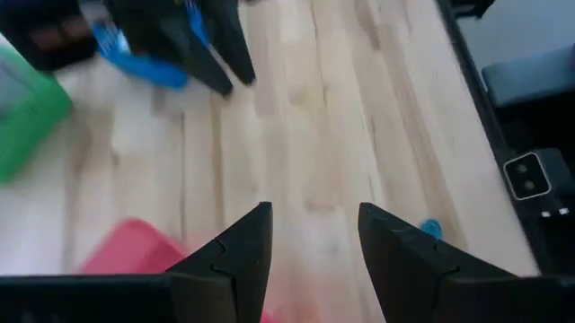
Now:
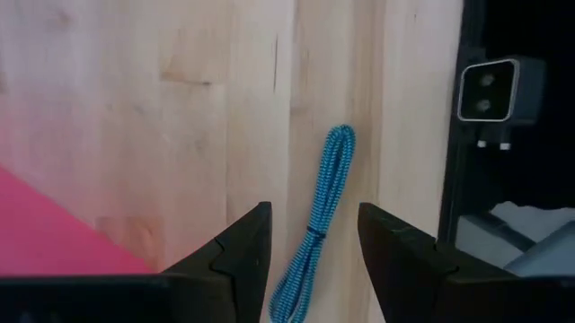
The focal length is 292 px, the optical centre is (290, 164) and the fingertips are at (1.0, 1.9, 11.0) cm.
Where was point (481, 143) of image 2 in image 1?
[544, 213]
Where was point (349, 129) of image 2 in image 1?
[434, 221]
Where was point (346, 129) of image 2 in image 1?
[431, 221]
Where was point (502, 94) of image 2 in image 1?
[538, 175]
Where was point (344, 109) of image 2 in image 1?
[425, 207]
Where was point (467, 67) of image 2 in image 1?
[505, 163]
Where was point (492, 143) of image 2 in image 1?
[553, 211]
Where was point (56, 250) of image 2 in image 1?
out of view
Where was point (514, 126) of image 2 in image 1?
[561, 192]
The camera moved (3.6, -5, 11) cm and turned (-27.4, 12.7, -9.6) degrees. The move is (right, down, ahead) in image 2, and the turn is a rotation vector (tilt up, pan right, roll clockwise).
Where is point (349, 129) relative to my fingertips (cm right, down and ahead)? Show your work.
Match in image 1: (434, 221)
Lens distortion: small
With the camera's turn undone = (434, 221) rotated by (27.4, -12.7, 9.6) degrees = (361, 96)
Parallax in y = 96 - 129 = -33 px
Pixels from centre = 96 - 164 = -68 px
Depth = (focal length * move down - pixels from centre * move ahead) / parallax = (292 * (-5) - (-68) * 11) / (-33) = (-1460 - (-748)) / (-33) = -712 / (-33) = 21.6 cm
Right of the camera = (x - centre x) * depth / focal length = (349 - 290) * 21.6 / 292 = 4.4 cm
Down from the camera = (y - centre y) * depth / focal length = (129 - 164) * 21.6 / 292 = -2.6 cm
From the fingertips = (right, down, depth) - fingertips = (4.4, -2.6, 21.6) - (1.0, 1.9, 11.0) = (3.4, -4.5, 10.6) cm
Between the fingers? no
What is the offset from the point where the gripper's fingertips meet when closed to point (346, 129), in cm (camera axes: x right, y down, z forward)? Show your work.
Match in image 1: (431, 221)
Lens distortion: small
With the camera's turn undone = (431, 221) rotated by (27.4, -12.7, 9.6) degrees = (359, 96)
Parallax in y = 96 - 129 = -33 px
Pixels from centre = 96 - 164 = -68 px
Depth = (focal length * move down - pixels from centre * move ahead) / parallax = (292 * (-5) - (-68) * 11) / (-33) = (-1460 - (-748)) / (-33) = -712 / (-33) = 21.6 cm
Right of the camera = (x - centre x) * depth / focal length = (346 - 290) * 21.6 / 292 = 4.1 cm
Down from the camera = (y - centre y) * depth / focal length = (129 - 164) * 21.6 / 292 = -2.6 cm
From the fingertips = (right, down, depth) - fingertips = (4.1, -2.6, 21.6) - (1.0, 1.9, 11.0) = (3.1, -4.5, 10.6) cm
Between the fingers? no
